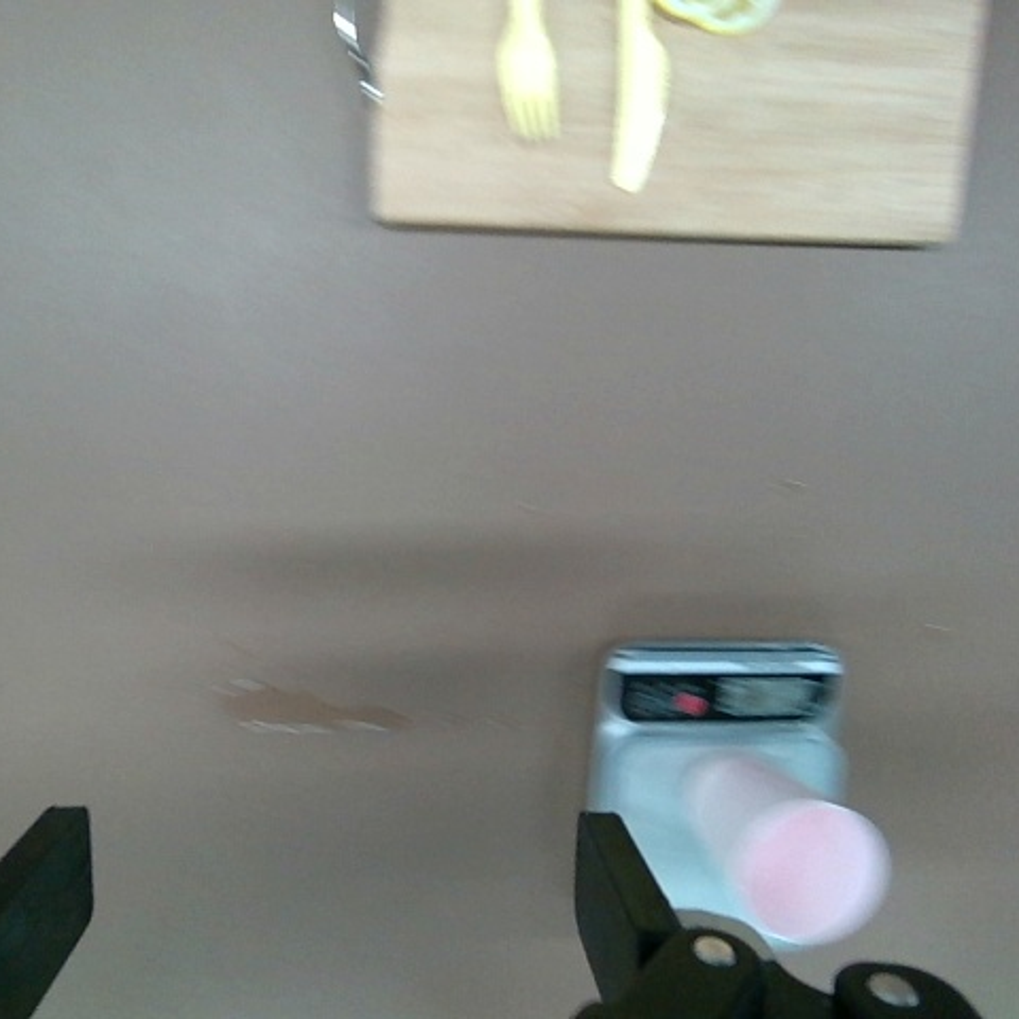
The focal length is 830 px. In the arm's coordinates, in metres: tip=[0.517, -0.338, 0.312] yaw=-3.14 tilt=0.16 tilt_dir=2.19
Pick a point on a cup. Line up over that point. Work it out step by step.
Cup: pixel (786, 852)
Spot straight below the gripper: (320, 508)
Gap right in the picture ≈ 0.217 m
Gap up in the picture ≈ -0.148 m
Picture right, in the arm's axes = (cos(yaw), sin(yaw)) = (cos(-3.14), sin(-3.14)) = (-1.000, -0.002)
Picture up, in the arm's axes = (-sin(yaw), cos(yaw)) = (0.002, -1.000)
Move = gap right × picture right + gap up × picture up = 0.217 × (-1.000, -0.002) + (-0.148) × (0.002, -1.000) = (-0.217, 0.148) m
New position = tip + move = (0.517, -0.338) + (-0.217, 0.148) = (0.300, -0.190) m
Distance to move = √((-0.217)² + 0.148²) = 0.263 m
Lined up already (within 0.02 m)? 0.263 ≥ 0.02, so no
